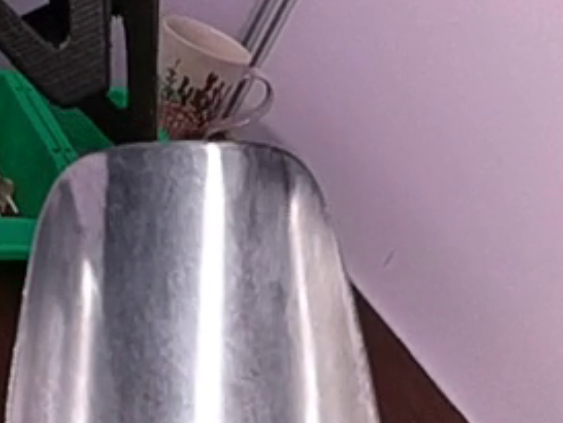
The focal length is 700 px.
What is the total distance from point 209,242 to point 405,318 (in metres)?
0.588

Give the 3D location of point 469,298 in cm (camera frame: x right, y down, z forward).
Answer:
(18.2, 8.1, 65.9)

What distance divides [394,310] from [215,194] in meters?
0.589

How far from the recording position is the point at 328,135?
0.793m

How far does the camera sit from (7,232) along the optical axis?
440mm

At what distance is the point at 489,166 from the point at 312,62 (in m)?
0.262

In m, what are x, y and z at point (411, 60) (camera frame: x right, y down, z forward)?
(0.138, -0.158, 0.720)

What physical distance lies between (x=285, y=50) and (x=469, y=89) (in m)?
0.262

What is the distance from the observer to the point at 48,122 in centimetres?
50.7

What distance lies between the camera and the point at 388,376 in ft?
2.024

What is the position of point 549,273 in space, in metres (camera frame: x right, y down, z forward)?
(0.244, 0.052, 0.604)

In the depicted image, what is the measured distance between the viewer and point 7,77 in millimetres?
542

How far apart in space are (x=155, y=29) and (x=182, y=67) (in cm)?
37.4

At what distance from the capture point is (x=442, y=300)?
0.679 m

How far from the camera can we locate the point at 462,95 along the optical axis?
67.7 cm

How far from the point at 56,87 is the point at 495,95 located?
558mm

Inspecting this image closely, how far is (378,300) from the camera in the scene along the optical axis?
0.731 m

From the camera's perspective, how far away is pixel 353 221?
76.2 cm
